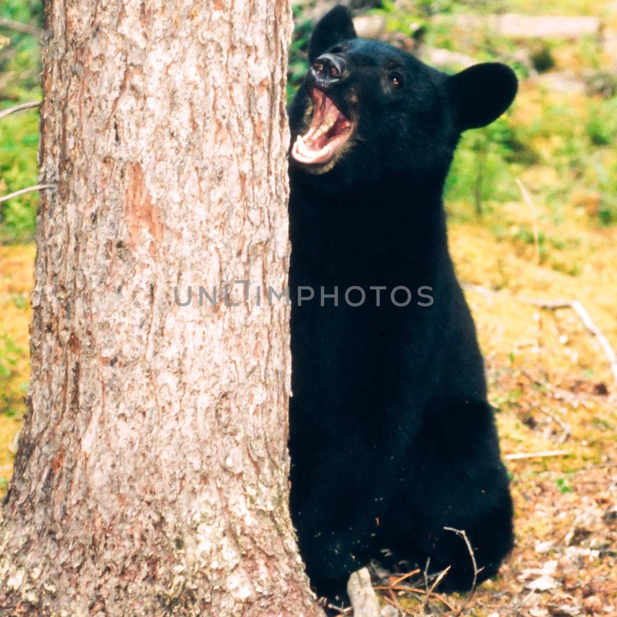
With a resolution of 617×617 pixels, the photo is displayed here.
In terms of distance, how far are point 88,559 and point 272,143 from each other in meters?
1.23

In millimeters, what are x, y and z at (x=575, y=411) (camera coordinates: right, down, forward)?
(1312, 508, 9361)

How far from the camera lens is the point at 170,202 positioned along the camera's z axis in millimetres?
4852

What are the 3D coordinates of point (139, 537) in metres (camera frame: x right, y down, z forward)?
(-0.45, 0.62, 5.11)

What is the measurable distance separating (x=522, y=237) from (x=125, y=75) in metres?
7.17

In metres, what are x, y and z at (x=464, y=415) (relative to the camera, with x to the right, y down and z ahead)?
(0.64, 0.44, 7.78)

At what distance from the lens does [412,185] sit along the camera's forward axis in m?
7.53

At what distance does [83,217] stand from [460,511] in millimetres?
3126

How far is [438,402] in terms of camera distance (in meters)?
7.82

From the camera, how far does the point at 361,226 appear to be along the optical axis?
7.30 m

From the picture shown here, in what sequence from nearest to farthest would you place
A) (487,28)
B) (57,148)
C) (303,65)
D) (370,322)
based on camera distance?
1. (57,148)
2. (370,322)
3. (303,65)
4. (487,28)

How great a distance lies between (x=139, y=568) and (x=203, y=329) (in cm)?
68

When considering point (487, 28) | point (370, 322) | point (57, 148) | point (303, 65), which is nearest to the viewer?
point (57, 148)

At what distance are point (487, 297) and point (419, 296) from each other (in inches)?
145

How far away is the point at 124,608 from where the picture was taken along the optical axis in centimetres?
514

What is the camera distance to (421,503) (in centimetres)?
780

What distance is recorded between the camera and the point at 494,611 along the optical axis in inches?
277

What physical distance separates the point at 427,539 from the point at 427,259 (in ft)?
4.00

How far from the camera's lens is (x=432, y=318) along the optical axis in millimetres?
7229

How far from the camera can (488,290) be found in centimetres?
1095

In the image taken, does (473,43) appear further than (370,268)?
Yes

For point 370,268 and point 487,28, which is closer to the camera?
point 370,268

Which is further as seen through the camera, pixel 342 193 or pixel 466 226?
pixel 466 226
